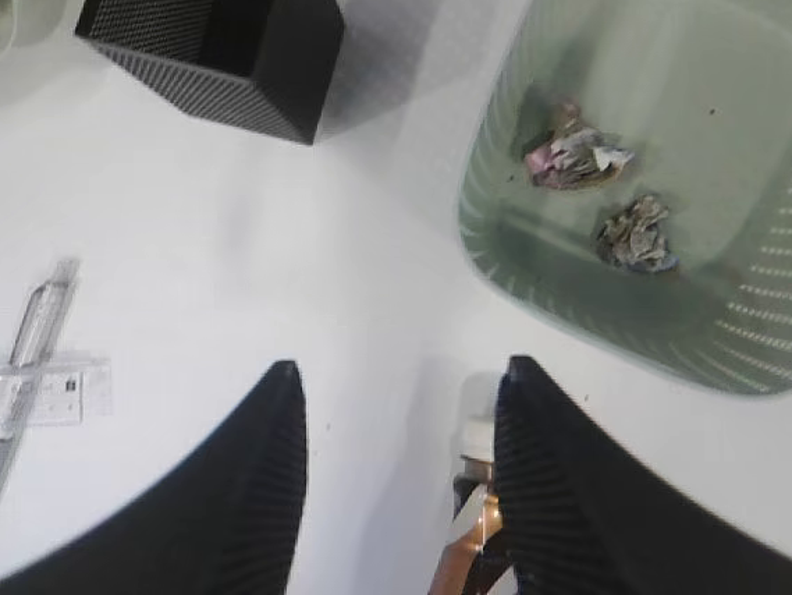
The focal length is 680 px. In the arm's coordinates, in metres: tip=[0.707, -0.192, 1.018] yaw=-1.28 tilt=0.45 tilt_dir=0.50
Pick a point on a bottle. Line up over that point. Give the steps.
Bottle: at (476, 566)
Where the gripper would land: (432, 291)
Offset right in the image ≈ 0.020 m
Offset up in the image ≈ -0.111 m
Image right, in the arm's axes = (cos(yaw), sin(yaw)) = (cos(-1.28), sin(-1.28)) = (0.287, -0.958)
Image up, in the arm's axes = (-sin(yaw), cos(yaw)) = (0.958, 0.287)
Move = offset right * image right + offset up * image up = 0.020 * (0.287, -0.958) + (-0.111) * (0.958, 0.287) = (-0.101, -0.051) m
New position = tip + move = (0.707, -0.192) + (-0.101, -0.051) = (0.606, -0.243) m
Length of the move = sqrt((-0.101)^2 + (-0.051)^2) = 0.113 m
Lined up before moving (within 0.02 m)? 0.113 >= 0.02, so no
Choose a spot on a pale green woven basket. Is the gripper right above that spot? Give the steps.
Pale green woven basket: at (696, 38)
Where the gripper would land: (432, 291)
Offset right in the image ≈ 0.133 m
Offset up in the image ≈ 0.128 m
Image right, in the arm's axes = (cos(yaw), sin(yaw)) = (cos(-1.28), sin(-1.28)) = (0.287, -0.958)
Image up, in the arm's axes = (-sin(yaw), cos(yaw)) = (0.958, 0.287)
Move = offset right * image right + offset up * image up = 0.133 * (0.287, -0.958) + 0.128 * (0.958, 0.287) = (0.161, -0.091) m
New position = tip + move = (0.707, -0.192) + (0.161, -0.091) = (0.868, -0.283) m
Length of the move = sqrt(0.161^2 + (-0.091)^2) = 0.185 m
Lined up (within 0.02 m)? 0.185 >= 0.02, so no
